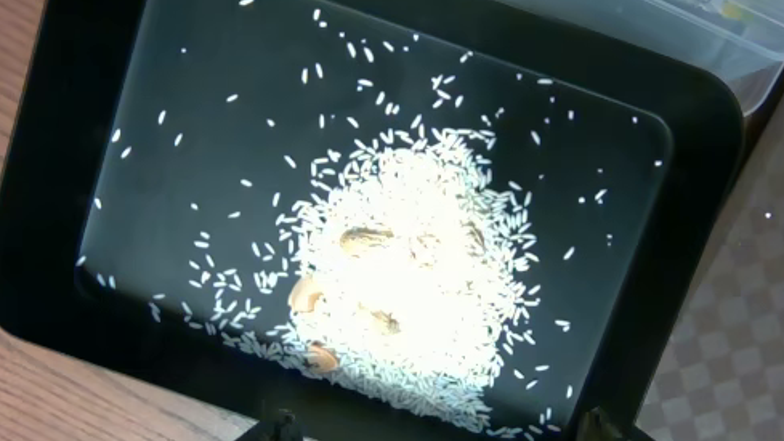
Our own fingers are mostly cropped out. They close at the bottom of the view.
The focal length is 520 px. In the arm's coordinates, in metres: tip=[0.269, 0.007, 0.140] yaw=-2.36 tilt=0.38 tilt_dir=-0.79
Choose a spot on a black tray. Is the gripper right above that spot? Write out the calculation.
Black tray: pixel (622, 283)
Spot straight below the gripper: (434, 303)
Error right in the image ≈ 0.086 m
Error up in the image ≈ 0.010 m
Image right, in the arm's axes = (cos(yaw), sin(yaw)) = (cos(-2.36), sin(-2.36)) = (-0.710, -0.704)
Image up, in the arm's axes = (-sin(yaw), cos(yaw)) = (0.704, -0.710)
Move = error right × image right + error up × image up = 0.086 × (-0.710, -0.704) + 0.010 × (0.704, -0.710) = (-0.054, -0.068) m
Goal = tip + move = (0.269, 0.007) + (-0.054, -0.068) = (0.215, -0.061) m
Length of the move = √((-0.054)² + (-0.068)²) = 0.087 m
Lined up (within 0.02 m)? 0.087 ≥ 0.02, so no
